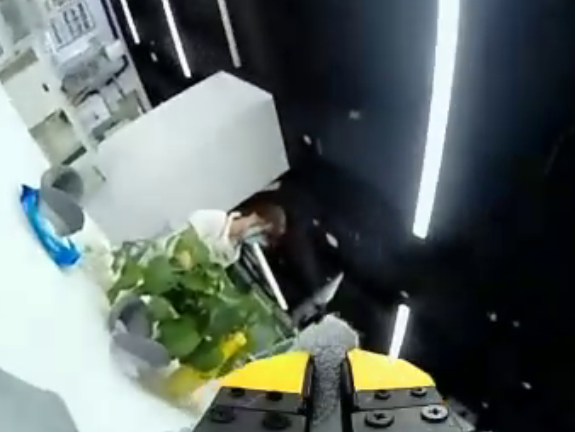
distance from the leafy potted plant located at <193, 308> to pixel <89, 155> is roughly two hundred seventy-eight centimetres
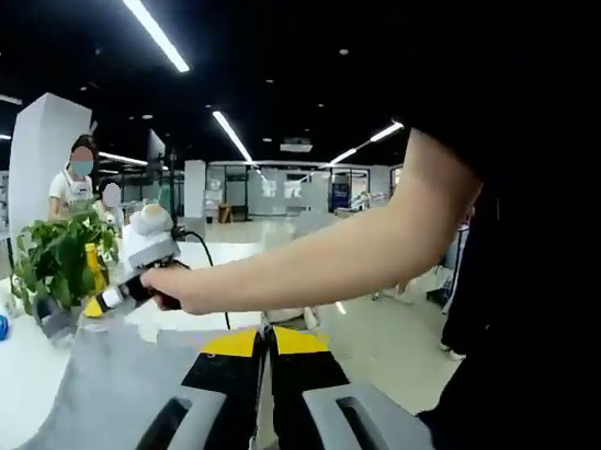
distance from pixel <316, 324> to pixel <444, 345> is roughly one hundred twenty-six centimetres
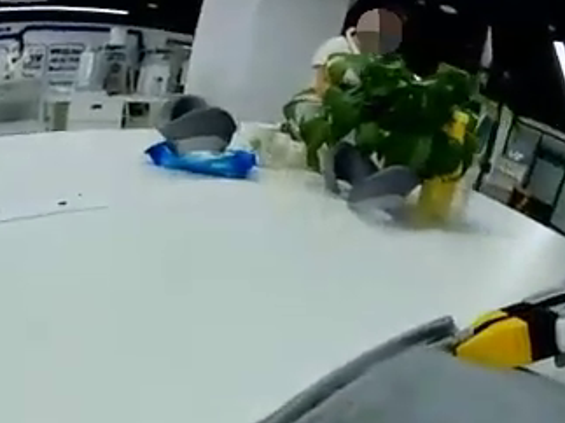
distance from the white table located at <9, 346> to the blue packet located at <205, 159> is roughly forty-four centimetres
